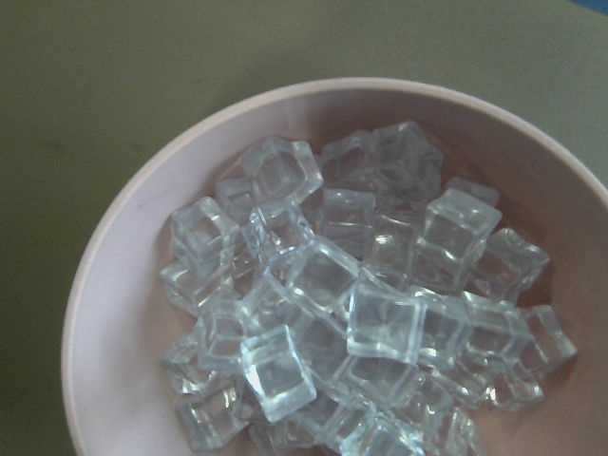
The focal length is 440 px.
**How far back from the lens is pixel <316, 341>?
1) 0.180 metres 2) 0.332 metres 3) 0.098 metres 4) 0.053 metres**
1

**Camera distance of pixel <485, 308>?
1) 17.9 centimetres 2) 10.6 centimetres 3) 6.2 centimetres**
1

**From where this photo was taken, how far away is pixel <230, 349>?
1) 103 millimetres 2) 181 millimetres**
2

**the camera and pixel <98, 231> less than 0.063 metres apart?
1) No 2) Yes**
1

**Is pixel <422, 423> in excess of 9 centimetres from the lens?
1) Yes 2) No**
1

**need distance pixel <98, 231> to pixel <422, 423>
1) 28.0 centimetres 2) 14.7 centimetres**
2

